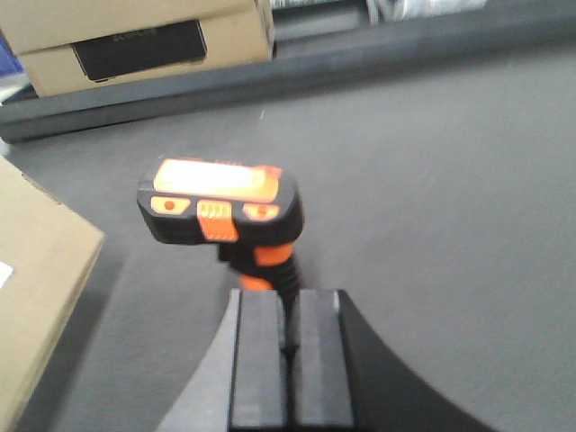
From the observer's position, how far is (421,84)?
2.381ft

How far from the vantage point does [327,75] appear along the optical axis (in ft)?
2.726

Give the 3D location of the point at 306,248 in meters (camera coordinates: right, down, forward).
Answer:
(0.017, 0.051, 0.477)

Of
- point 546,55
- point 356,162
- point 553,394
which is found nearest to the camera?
point 553,394

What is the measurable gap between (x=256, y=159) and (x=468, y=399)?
0.433m

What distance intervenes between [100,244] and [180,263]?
9.3 centimetres

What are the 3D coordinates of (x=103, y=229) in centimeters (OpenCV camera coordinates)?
(-25.3, 3.8, 60.3)

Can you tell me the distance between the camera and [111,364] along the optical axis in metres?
0.413

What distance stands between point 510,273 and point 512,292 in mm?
22

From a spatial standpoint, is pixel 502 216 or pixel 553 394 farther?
pixel 502 216

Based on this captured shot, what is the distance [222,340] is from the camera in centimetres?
9.6

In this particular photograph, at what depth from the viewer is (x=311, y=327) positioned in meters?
0.099

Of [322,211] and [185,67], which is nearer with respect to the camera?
[322,211]

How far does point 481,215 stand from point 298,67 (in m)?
0.488

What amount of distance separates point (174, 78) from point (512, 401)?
29.73 inches

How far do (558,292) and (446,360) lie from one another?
11.1 cm

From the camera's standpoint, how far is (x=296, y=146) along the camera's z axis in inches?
26.01

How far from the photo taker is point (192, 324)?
43.0cm

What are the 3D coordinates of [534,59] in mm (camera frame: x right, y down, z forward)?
(375, -219, 697)

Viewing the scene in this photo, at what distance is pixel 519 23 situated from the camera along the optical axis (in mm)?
760

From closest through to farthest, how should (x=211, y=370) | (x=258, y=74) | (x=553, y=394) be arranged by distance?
(x=211, y=370) < (x=553, y=394) < (x=258, y=74)

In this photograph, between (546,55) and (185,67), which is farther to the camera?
(185,67)

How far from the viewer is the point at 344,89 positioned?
78.0cm
